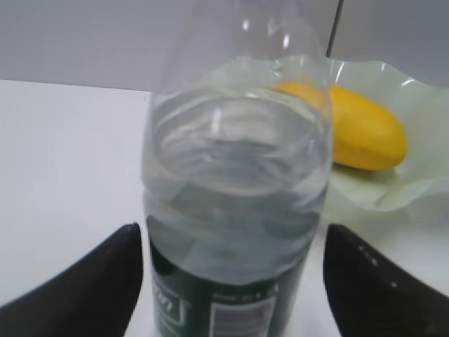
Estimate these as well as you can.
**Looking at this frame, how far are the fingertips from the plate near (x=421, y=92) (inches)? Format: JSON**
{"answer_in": 10.3}

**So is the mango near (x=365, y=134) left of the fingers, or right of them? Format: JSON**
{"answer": "right"}

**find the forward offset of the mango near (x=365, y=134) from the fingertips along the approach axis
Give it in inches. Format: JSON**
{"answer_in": 5.6}

